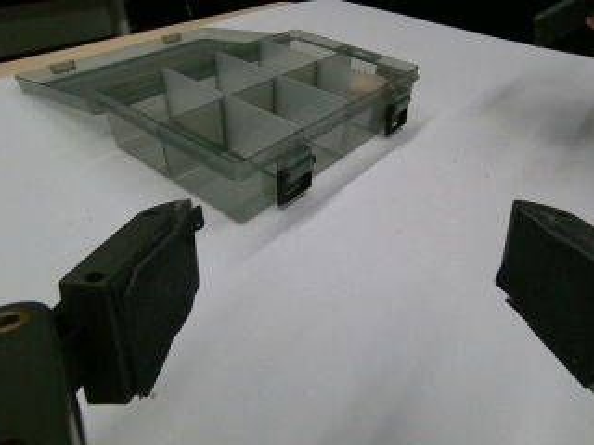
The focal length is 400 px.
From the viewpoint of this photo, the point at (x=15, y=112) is 31.9 centimeters away.
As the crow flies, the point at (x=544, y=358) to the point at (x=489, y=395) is 3.5 centimeters.
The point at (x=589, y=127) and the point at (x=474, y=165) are 15.0 centimeters apart.
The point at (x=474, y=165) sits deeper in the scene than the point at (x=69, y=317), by 20.9 centimeters.
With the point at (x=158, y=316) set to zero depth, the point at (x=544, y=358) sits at 8.0 centimeters.
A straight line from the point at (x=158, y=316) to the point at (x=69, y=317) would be 1.7 centimeters long.
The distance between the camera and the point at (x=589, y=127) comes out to 33.7 centimeters.
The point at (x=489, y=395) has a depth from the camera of 15.3 centimeters.
